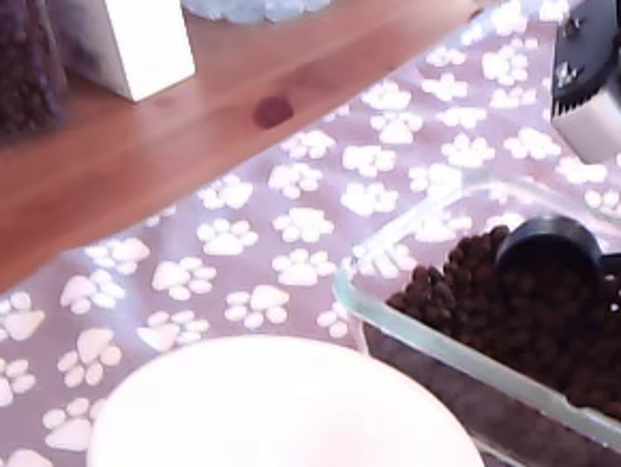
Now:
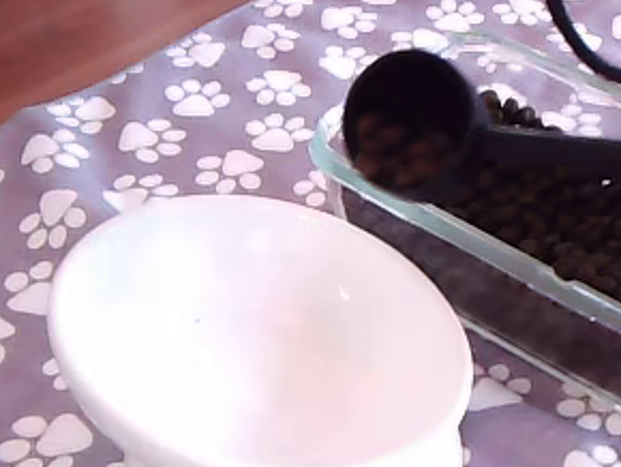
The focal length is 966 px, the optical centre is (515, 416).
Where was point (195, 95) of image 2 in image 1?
[225, 234]
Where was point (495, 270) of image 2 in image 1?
[510, 398]
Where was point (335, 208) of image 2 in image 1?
[356, 339]
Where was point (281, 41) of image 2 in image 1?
[306, 181]
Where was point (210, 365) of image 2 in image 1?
out of view
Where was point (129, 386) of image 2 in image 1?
out of view
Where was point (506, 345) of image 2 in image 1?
out of view
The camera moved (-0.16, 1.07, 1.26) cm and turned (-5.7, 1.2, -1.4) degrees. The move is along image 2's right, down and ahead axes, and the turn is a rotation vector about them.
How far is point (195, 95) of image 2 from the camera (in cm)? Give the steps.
Same point in image 1: (225, 234)
Lens distortion: small
Corrected for the turn = (225, 234) rotated by (5.7, -1.2, 1.4) degrees = (201, 123)
Parallax in y = 123 - 95 = 28 px
Pixels from centre = 123 - 416 = -293 px
Depth = (focal length * move down - pixels from centre * move ahead) / parallax = (966 * 1.07 - (-293) * 1.26) / 28 = (1033.62 - (-369.18)) / 28 = 1402.8 / 28 = 50.1 cm
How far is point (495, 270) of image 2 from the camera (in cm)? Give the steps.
Same point in image 1: (510, 398)
Lens distortion: small
Corrected for the turn = (510, 398) rotated by (5.7, -1.2, 1.4) degrees = (491, 301)
Parallax in y = 301 - 270 = 31 px
Pixels from centre = 301 - 416 = -115 px
Depth = (focal length * move down - pixels from centre * move ahead) / parallax = (966 * 1.07 - (-115) * 1.26) / 31 = (1033.62 - (-144.9)) / 31 = 1178.52 / 31 = 38.0 cm
